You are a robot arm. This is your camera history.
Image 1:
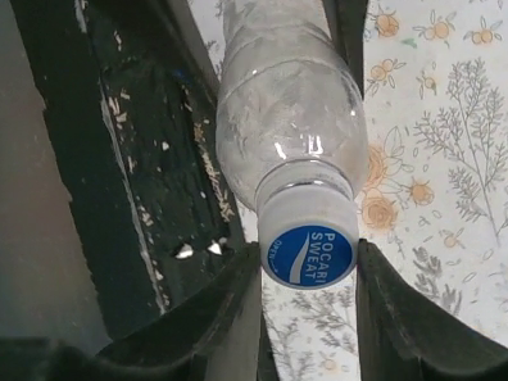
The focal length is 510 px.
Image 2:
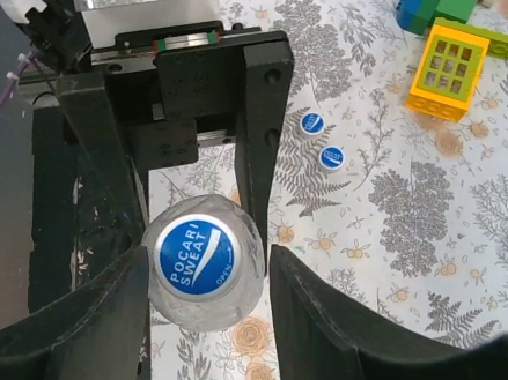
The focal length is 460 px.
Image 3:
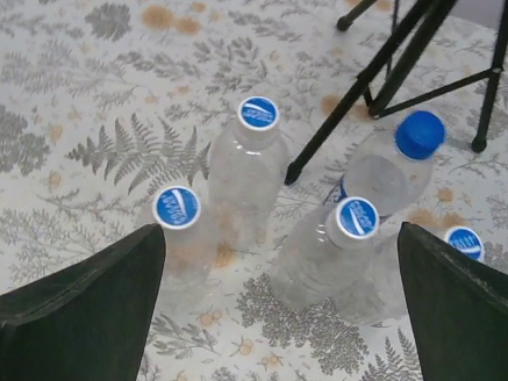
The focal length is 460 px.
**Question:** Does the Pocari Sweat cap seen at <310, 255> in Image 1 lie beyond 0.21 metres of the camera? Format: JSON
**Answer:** {"result": false}

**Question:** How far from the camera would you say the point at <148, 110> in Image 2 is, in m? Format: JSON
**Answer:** {"result_m": 0.239}

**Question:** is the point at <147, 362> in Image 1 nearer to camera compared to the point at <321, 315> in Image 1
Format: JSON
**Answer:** {"result": true}

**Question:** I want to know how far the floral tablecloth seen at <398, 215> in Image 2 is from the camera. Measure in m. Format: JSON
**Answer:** {"result_m": 0.514}

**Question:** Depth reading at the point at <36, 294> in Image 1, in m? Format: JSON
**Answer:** {"result_m": 0.472}

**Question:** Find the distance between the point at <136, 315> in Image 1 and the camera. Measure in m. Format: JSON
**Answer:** {"result_m": 0.457}

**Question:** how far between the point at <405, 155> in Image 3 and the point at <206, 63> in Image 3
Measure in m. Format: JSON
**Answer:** {"result_m": 0.345}

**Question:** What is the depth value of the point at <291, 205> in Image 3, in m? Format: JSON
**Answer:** {"result_m": 0.520}

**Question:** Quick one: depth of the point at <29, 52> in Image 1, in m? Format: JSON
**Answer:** {"result_m": 0.449}

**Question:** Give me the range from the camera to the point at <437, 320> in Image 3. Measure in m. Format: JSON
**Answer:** {"result_m": 0.110}

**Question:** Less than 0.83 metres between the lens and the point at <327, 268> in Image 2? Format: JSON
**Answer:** {"result": true}

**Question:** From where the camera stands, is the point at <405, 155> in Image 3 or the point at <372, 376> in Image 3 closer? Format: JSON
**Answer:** {"result": "point at <405, 155> in Image 3"}

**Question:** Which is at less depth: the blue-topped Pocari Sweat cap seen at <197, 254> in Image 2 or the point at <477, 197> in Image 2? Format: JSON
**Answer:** {"result": "blue-topped Pocari Sweat cap seen at <197, 254> in Image 2"}

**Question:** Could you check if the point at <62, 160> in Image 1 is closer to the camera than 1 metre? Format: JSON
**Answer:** {"result": true}

